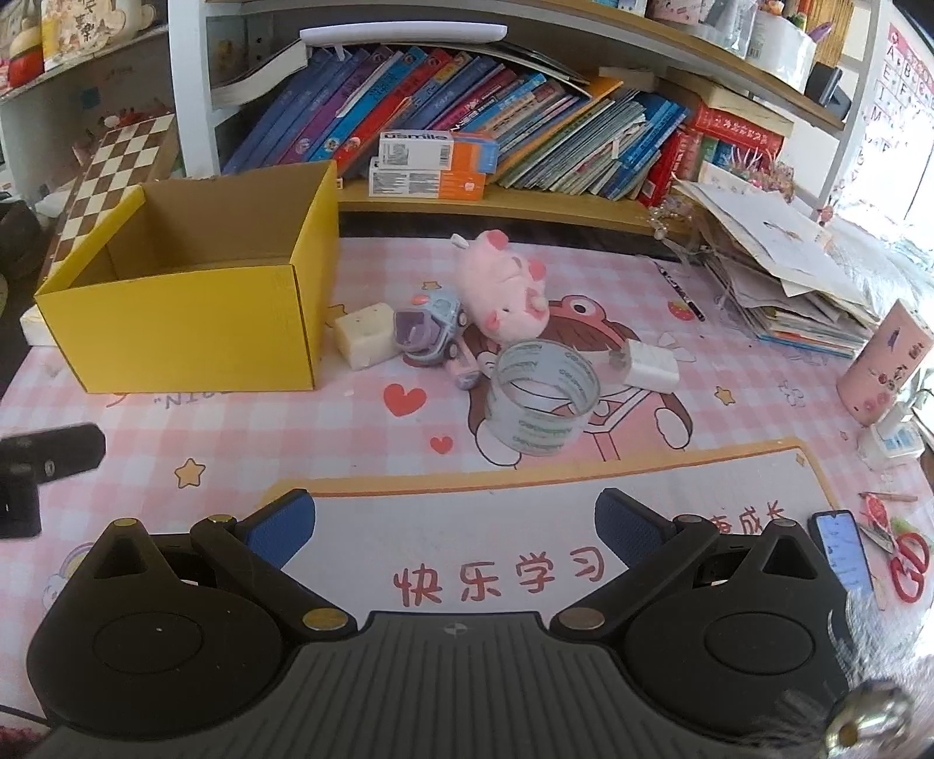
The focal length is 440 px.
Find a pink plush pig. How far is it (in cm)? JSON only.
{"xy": [501, 285], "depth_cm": 36.5}
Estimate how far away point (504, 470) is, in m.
0.310
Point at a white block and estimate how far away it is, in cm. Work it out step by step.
Position in the image: (365, 336)
Endpoints: (337, 347), (393, 327)
Apparent size = √((393 - 337)² + (347 - 327)²) = 59 px
Physical size ≈ 5.0 cm
Depth = focal length × physical size / apparent size = 440 × 5.0 / 59 = 37.3 cm
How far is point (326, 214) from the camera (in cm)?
36.7
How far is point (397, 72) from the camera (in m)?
0.435
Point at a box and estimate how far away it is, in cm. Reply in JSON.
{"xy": [202, 283], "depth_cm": 24.8}
